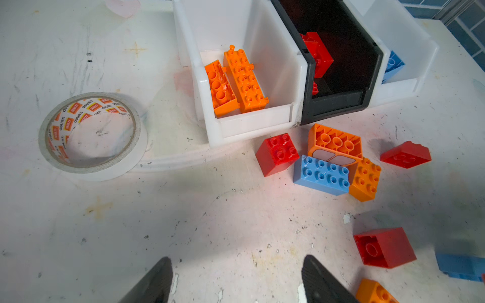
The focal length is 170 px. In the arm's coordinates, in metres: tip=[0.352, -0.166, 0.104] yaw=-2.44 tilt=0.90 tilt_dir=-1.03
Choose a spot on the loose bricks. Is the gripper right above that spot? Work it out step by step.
Loose bricks: at (321, 174)
Where the gripper would land: (220, 250)
Offset right in the picture ~ 0.120 m
Offset up in the picture ~ 0.078 m
Picture right, in the arm's axes = (cos(yaw), sin(yaw)) = (cos(-2.44), sin(-2.44)) = (-0.764, -0.645)
Picture up, in the arm's axes = (-sin(yaw), cos(yaw)) = (0.645, -0.764)
Move = offset right * picture right + offset up * picture up = 0.120 * (-0.764, -0.645) + 0.078 * (0.645, -0.764) = (-0.041, -0.137) m
New position = tip + move = (0.352, -0.166) + (-0.041, -0.137) = (0.311, -0.303) m
Distance to move = sqrt((-0.041)**2 + (-0.137)**2) = 0.143 m
Lined up (within 0.02 m)? 0.143 >= 0.02, so no
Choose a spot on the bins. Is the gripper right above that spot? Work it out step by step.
Bins: at (252, 125)
Where the gripper would land: (220, 250)
Offset right in the picture ~ 0.029 m
Offset up in the picture ~ 0.125 m
Picture right, in the arm's axes = (cos(yaw), sin(yaw)) = (cos(-2.44), sin(-2.44)) = (-0.764, -0.645)
Picture up, in the arm's axes = (-sin(yaw), cos(yaw)) = (0.645, -0.764)
Move = offset right * picture right + offset up * picture up = 0.029 * (-0.764, -0.645) + 0.125 * (0.645, -0.764) = (0.058, -0.114) m
New position = tip + move = (0.352, -0.166) + (0.058, -0.114) = (0.410, -0.280) m
Distance to move = sqrt(0.058**2 + (-0.114)**2) = 0.128 m
Lined up (within 0.02 m)? 0.128 >= 0.02, so no
